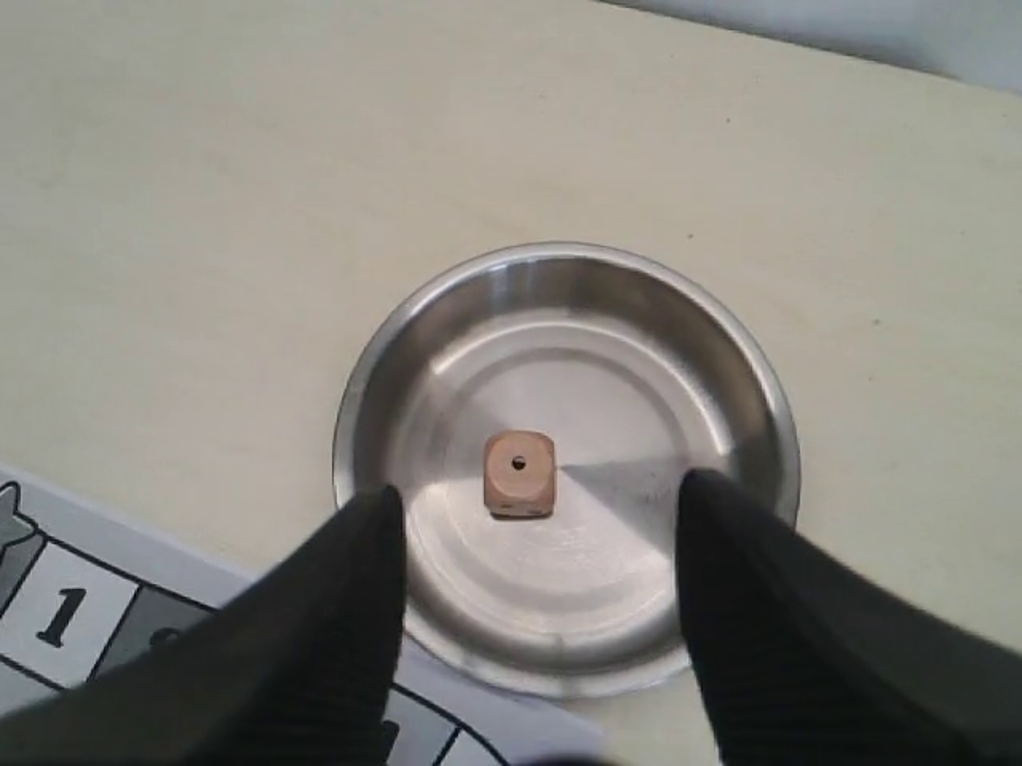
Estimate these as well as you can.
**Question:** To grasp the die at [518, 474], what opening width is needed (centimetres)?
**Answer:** 2.7 centimetres

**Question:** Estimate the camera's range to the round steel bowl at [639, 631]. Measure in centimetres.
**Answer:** 31.2 centimetres

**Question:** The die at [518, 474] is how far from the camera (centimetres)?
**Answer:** 30.8 centimetres

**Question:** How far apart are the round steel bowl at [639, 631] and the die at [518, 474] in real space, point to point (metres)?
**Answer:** 0.078 metres

